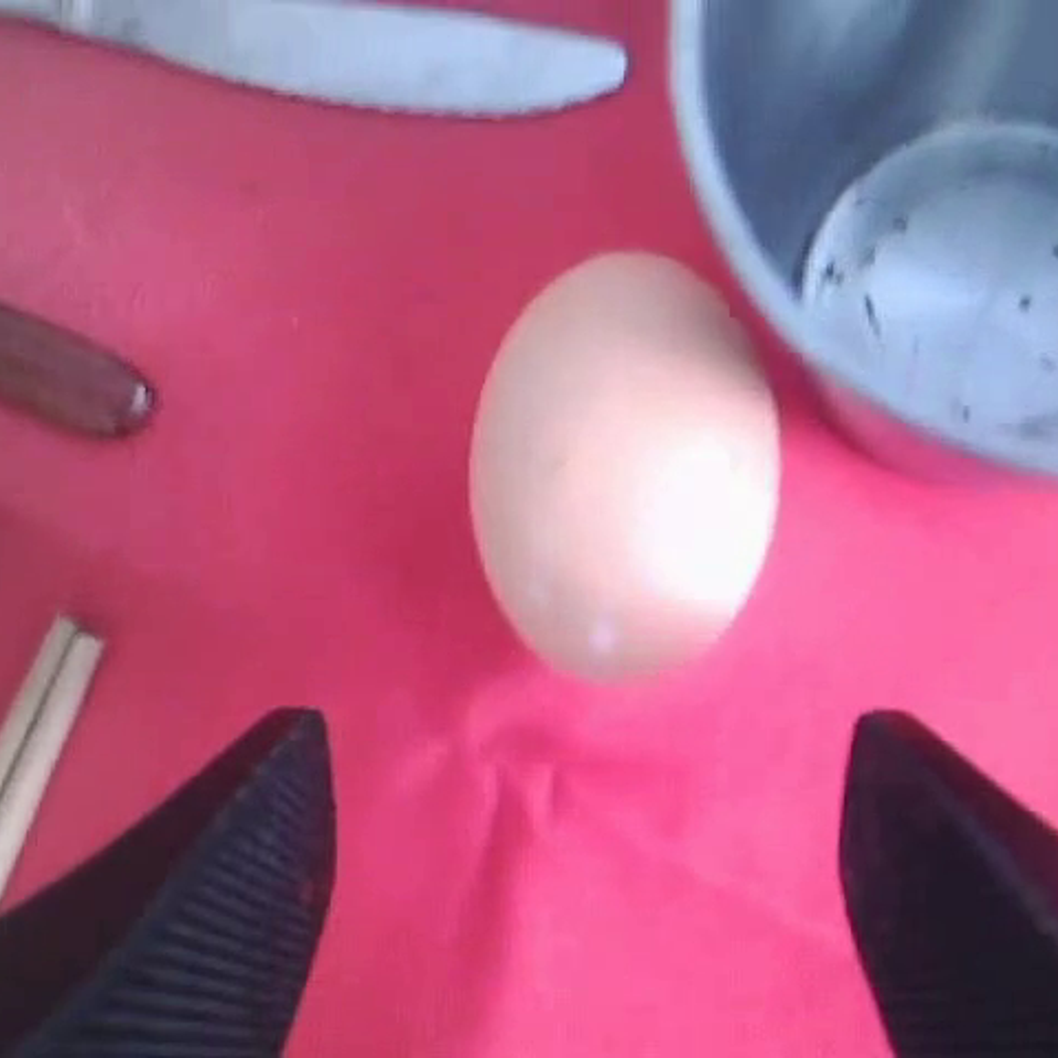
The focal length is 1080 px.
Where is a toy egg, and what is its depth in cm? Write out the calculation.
Position in the image: (624, 461)
Edges: (624, 252), (624, 679)
Size in the image = 679 - 252 = 427 px
Actual size ≈ 5.7 cm
Distance from the camera = focal length · actual size / size in the image = 1080 · 5.7 / 427 = 14.4 cm
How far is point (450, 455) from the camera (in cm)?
17.6
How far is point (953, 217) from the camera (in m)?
0.165
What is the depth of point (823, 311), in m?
0.167
